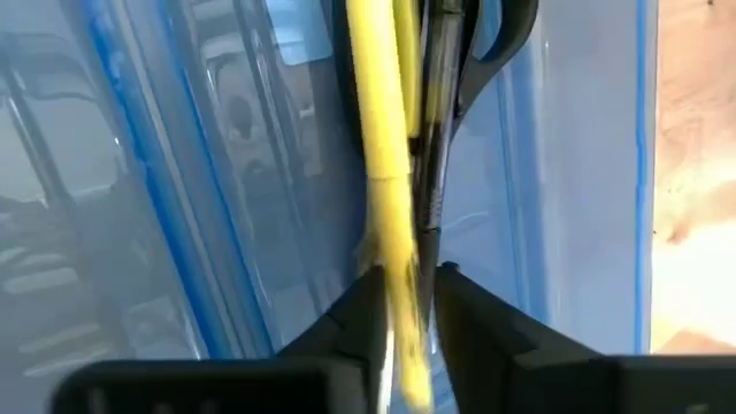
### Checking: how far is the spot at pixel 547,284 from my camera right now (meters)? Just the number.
0.183

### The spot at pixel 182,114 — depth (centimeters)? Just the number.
9.6

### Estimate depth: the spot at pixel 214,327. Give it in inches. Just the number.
4.3

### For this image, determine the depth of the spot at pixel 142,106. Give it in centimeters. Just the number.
9.2

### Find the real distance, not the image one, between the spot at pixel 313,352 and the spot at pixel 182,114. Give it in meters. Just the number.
0.072

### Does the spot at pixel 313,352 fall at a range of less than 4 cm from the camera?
No

